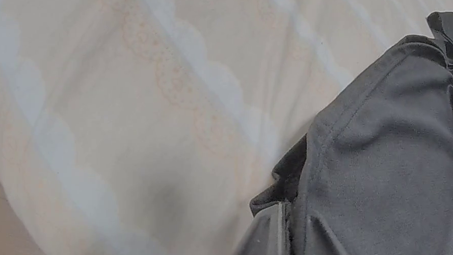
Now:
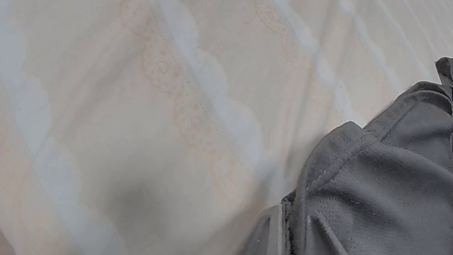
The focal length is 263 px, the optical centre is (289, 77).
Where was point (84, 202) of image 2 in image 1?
[79, 163]
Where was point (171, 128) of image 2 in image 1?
[154, 90]
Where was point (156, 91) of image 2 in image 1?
[138, 58]
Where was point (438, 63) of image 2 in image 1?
[429, 18]
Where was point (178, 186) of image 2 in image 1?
[164, 142]
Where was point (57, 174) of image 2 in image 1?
[53, 140]
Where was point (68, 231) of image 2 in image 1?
[66, 192]
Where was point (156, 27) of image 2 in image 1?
[134, 2]
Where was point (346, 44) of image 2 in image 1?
[325, 3]
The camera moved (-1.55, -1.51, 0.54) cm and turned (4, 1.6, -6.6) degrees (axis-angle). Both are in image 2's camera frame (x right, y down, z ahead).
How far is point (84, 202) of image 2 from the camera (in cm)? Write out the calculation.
In image 1: (79, 163)
Lens distortion: too large to triangulate
Depth ≈ 7.4 cm
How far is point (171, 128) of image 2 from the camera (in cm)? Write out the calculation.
In image 1: (154, 90)
Lens distortion: too large to triangulate
Depth ≈ 10.4 cm
